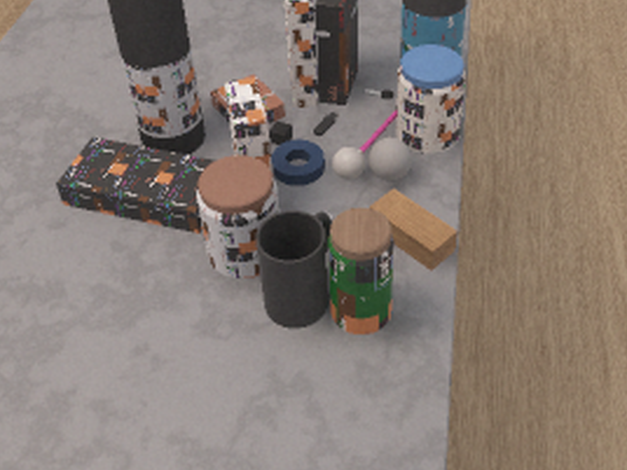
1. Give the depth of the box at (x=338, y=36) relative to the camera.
1093 mm
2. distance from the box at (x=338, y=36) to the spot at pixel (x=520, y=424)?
1076 mm
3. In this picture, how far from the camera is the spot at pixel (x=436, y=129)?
1069 mm
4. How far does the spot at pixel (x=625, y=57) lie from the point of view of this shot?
2679 mm
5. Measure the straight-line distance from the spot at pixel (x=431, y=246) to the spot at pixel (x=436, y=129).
193 mm
